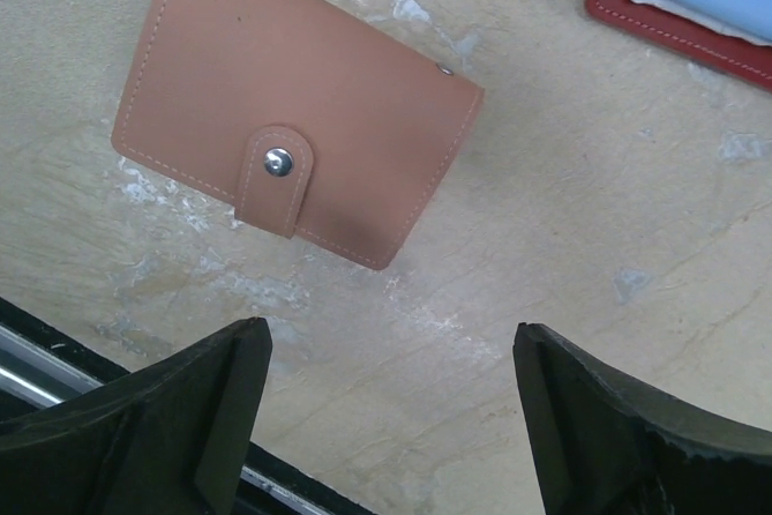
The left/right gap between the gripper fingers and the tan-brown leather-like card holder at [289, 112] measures 1.3 in to the left.
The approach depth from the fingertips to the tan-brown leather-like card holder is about 2.3 in.
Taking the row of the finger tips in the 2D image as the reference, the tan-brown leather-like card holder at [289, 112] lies above it.
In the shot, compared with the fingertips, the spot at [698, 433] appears lower.
